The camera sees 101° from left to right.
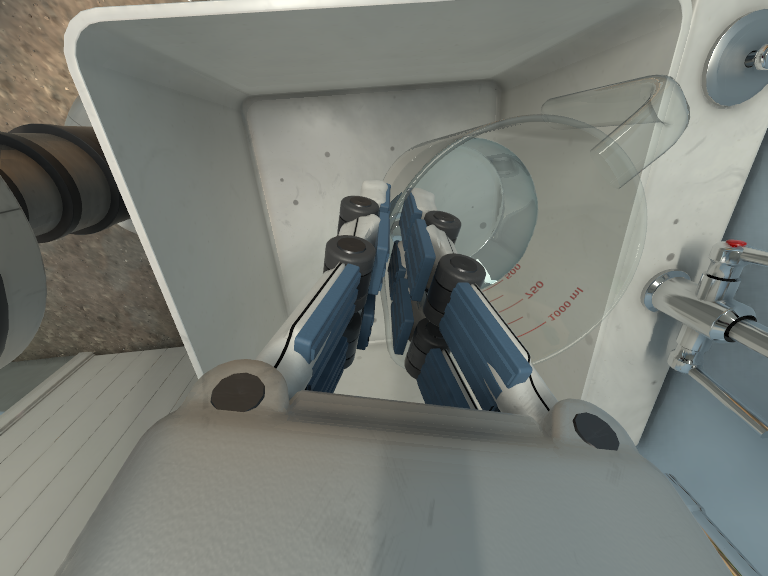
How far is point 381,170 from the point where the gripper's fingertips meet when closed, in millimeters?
476

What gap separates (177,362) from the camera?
48.28 inches

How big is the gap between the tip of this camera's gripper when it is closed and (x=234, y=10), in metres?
0.231

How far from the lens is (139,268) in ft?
3.857

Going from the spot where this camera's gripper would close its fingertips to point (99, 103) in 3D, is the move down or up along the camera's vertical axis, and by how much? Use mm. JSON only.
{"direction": "up", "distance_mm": 129}

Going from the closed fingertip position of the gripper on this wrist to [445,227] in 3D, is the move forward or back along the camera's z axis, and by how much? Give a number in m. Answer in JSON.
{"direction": "back", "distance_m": 0.028}

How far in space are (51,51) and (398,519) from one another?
4.718ft

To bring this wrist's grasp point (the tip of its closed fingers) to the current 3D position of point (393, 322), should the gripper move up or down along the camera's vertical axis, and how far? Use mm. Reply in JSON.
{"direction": "down", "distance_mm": 33}

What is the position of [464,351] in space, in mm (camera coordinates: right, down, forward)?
(22, 17, 88)

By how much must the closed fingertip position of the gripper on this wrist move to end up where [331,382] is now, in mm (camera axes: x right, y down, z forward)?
(-19, 47, -49)

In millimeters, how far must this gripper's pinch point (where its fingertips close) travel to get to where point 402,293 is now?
28

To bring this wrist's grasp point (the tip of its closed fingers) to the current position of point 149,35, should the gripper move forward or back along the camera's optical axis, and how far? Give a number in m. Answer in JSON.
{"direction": "forward", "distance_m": 0.112}

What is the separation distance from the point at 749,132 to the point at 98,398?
5.262 feet

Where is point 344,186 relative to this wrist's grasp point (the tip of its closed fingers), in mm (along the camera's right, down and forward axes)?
(-75, -169, 441)

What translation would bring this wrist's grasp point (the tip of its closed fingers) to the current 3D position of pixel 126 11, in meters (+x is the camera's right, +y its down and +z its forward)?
(-0.186, -0.179, 0.080)

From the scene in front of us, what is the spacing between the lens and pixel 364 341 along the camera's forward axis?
0.123 metres

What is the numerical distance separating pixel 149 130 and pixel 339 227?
0.309m

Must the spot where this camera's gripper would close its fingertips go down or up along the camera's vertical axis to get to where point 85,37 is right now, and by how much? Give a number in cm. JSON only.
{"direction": "up", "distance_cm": 16.7}

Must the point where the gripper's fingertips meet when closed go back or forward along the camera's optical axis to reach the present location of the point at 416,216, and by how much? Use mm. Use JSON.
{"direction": "back", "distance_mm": 19}

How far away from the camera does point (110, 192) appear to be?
502 millimetres
